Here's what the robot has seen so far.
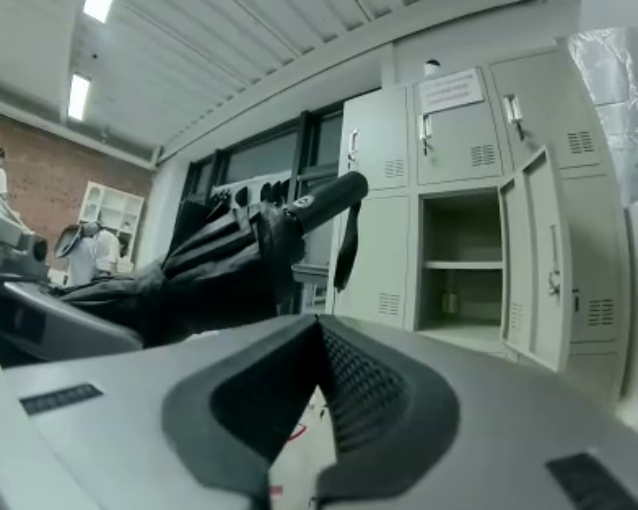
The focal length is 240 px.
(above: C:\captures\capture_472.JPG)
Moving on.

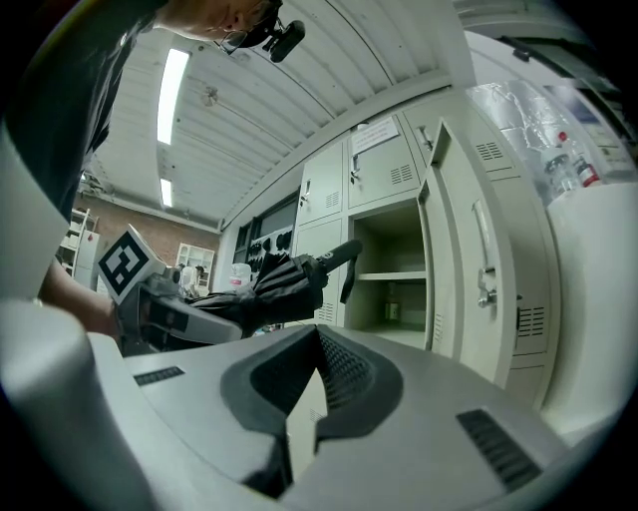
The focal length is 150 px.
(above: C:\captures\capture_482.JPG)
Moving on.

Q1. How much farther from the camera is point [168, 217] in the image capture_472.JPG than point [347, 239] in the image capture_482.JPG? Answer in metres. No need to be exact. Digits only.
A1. 2.9

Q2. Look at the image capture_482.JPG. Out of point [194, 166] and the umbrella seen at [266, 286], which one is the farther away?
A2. point [194, 166]

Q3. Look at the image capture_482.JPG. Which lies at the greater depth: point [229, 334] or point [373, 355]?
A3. point [229, 334]

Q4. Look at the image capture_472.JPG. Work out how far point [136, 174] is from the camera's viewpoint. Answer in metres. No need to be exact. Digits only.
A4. 3.6

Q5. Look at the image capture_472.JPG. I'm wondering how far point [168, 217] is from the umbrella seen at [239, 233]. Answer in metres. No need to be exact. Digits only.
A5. 4.0

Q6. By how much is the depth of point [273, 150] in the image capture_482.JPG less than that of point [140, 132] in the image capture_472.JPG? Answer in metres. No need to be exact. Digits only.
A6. 1.3

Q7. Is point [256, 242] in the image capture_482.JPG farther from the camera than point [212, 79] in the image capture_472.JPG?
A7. Yep.

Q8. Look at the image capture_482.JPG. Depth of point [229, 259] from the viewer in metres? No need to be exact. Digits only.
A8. 3.5

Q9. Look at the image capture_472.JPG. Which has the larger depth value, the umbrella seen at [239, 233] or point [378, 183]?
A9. point [378, 183]

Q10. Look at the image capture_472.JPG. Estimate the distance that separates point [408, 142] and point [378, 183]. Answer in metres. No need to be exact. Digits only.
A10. 0.2

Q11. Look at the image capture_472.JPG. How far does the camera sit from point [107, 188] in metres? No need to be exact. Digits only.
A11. 3.3

